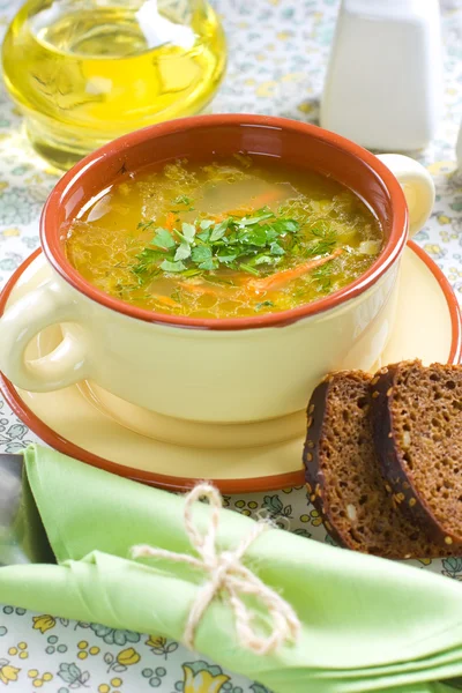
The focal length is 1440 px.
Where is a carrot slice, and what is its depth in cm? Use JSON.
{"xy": [290, 274], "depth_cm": 51.4}
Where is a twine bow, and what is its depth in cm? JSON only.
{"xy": [228, 580], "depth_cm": 43.2}
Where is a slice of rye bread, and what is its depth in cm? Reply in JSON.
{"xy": [355, 475], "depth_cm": 47.3}
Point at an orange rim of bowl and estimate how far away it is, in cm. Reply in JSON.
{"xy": [248, 321], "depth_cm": 46.0}
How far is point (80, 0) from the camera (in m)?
0.667
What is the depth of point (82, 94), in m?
0.635
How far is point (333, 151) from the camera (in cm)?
54.3
